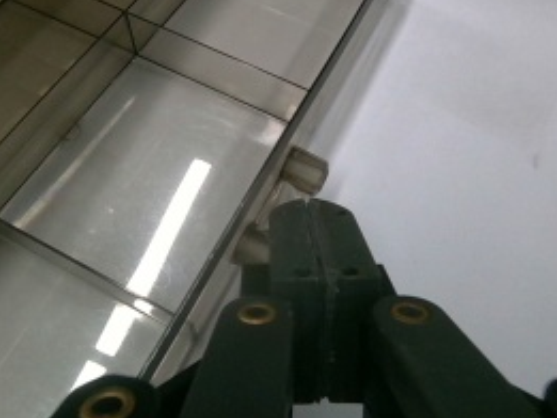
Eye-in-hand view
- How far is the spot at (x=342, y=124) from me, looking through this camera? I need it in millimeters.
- approximately 150 millimeters
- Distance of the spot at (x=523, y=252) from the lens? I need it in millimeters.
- approximately 134 millimeters
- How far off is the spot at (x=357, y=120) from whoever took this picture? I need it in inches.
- approximately 5.9 inches
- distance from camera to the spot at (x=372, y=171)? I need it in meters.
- approximately 0.143 meters
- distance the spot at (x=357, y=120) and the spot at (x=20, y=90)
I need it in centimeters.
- approximately 10.7 centimeters
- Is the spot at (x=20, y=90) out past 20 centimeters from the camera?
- no
